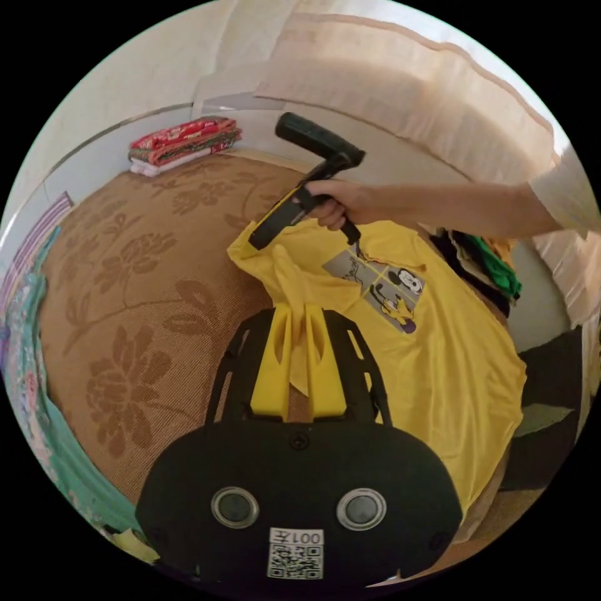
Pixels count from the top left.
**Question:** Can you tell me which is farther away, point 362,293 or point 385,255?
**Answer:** Point 385,255

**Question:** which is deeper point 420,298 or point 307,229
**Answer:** Point 307,229

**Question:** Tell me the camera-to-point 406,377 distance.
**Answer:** 23.0 centimetres

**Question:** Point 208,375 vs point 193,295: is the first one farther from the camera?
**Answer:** Nope

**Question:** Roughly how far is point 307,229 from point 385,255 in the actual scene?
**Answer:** 18.5 centimetres

